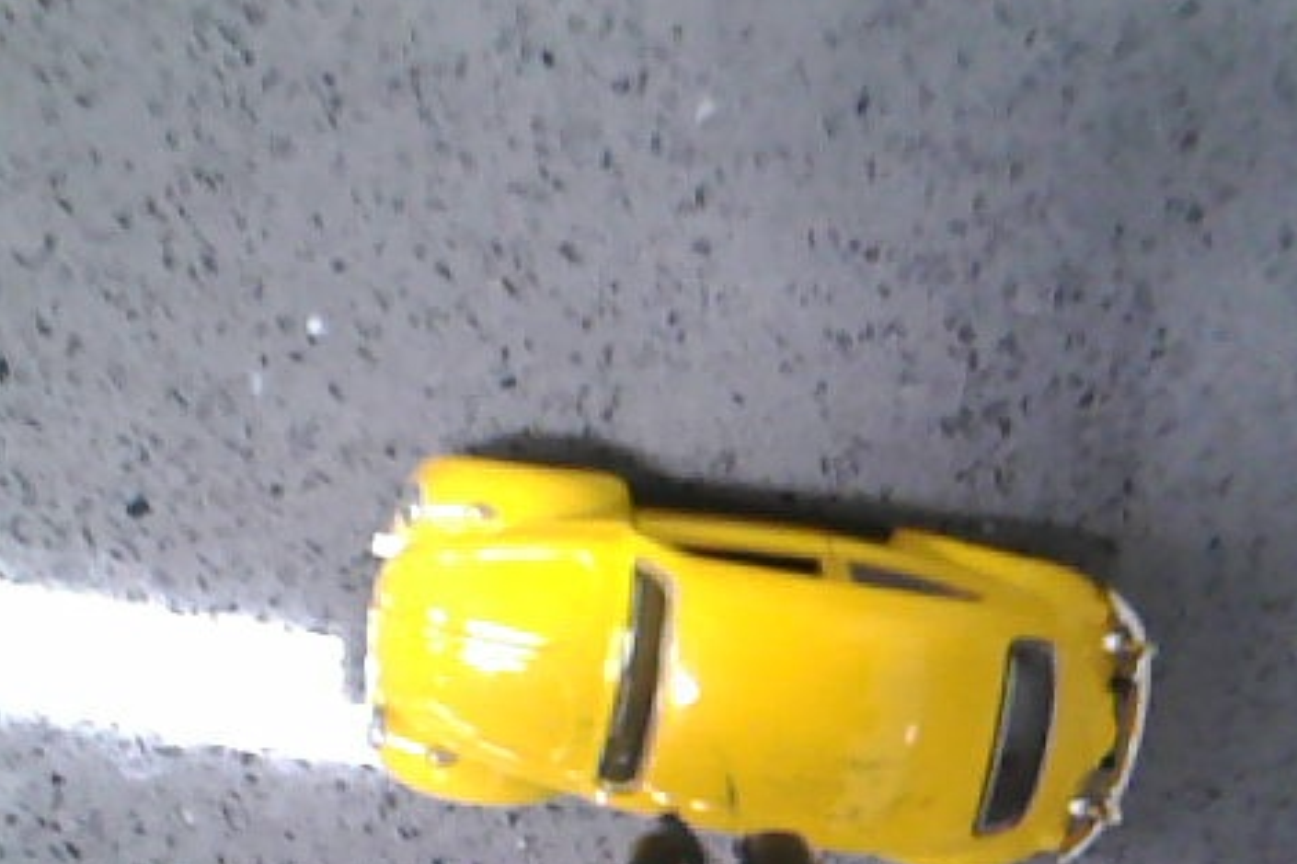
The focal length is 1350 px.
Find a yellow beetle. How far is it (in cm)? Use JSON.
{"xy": [920, 702], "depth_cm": 16.6}
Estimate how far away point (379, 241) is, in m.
0.194
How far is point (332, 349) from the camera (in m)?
0.195
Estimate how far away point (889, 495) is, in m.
0.202
